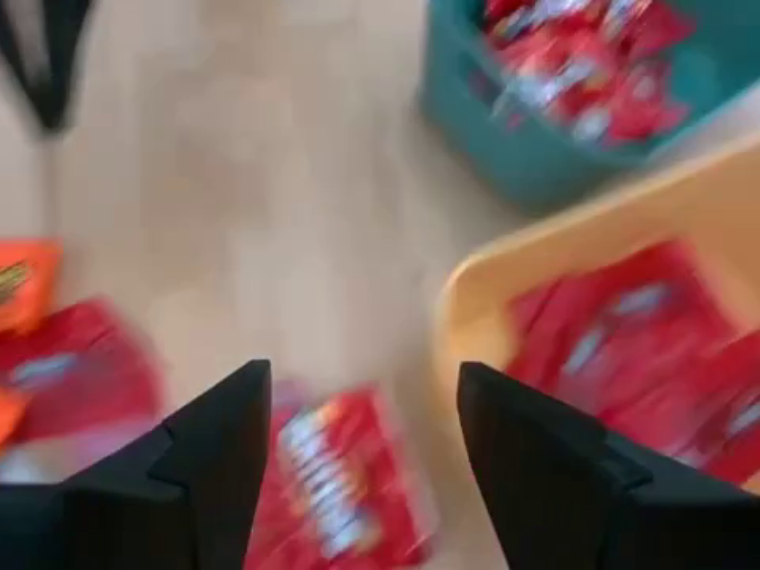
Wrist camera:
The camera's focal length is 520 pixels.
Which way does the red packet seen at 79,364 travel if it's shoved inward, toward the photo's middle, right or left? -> right
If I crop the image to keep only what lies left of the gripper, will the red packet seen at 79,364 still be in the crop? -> yes
